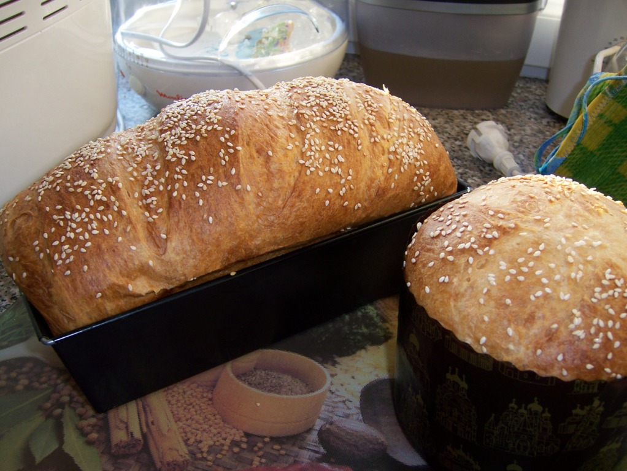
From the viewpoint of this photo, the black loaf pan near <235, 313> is 19in away.
